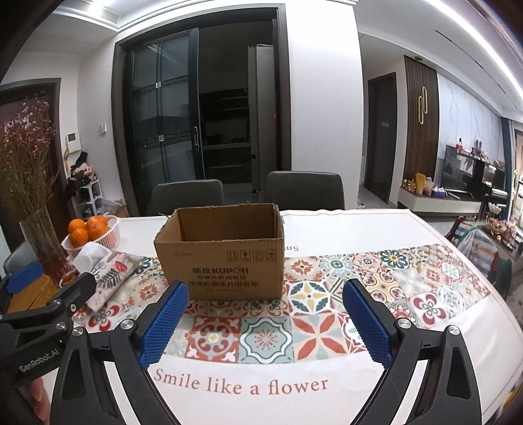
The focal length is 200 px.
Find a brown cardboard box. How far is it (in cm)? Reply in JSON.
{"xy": [226, 253], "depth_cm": 32.9}
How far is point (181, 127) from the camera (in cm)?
144.5
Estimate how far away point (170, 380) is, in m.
0.223
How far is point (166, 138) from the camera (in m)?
1.479
